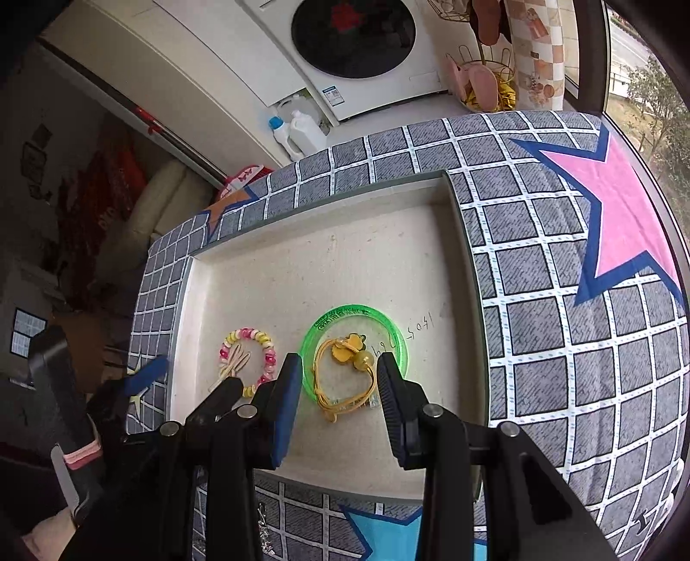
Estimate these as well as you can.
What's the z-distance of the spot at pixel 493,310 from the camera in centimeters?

15.2

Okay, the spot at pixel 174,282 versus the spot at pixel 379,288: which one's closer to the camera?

spot at pixel 379,288

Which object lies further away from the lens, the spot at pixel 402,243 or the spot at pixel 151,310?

spot at pixel 151,310

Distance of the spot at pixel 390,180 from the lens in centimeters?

17.9

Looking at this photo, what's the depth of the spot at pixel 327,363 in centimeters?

19.1

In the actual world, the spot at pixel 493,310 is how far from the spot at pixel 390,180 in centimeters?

11.7

